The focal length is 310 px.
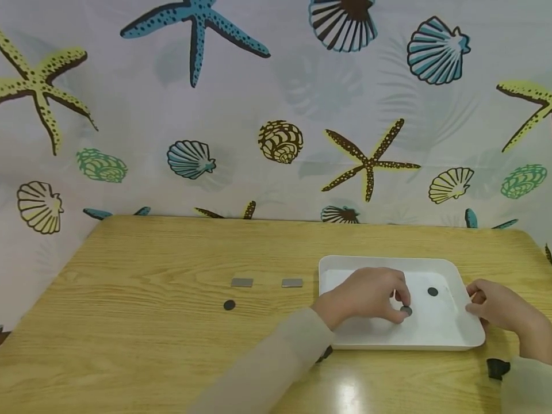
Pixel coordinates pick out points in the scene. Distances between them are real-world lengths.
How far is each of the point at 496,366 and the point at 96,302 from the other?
0.647m

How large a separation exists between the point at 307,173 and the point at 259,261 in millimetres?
219

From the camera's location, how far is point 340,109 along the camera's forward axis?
505 millimetres

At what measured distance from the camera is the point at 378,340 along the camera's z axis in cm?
48.6

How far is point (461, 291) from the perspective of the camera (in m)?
0.544

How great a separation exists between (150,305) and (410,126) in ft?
1.874

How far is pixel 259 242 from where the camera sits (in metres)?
0.672

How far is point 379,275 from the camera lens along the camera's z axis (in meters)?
0.448

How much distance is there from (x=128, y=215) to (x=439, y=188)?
70.3 cm

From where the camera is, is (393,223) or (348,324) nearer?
(348,324)

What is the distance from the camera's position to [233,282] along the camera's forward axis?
598mm

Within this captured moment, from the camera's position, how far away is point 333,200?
2.172 ft

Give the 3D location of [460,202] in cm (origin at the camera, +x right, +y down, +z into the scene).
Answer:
(41.6, -1.1, 63.3)

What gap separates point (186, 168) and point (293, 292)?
334 mm

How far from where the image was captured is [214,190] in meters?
0.683

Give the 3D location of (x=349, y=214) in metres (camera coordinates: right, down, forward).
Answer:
(0.169, 0.020, 0.688)

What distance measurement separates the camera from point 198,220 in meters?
0.750

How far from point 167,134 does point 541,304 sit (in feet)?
2.566

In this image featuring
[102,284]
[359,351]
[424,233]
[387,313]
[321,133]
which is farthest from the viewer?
[424,233]

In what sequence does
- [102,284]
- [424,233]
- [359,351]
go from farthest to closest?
[424,233]
[102,284]
[359,351]

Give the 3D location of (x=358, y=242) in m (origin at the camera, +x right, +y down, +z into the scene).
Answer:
(0.182, 0.088, 0.661)

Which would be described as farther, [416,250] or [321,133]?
[416,250]

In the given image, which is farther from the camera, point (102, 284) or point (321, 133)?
point (102, 284)
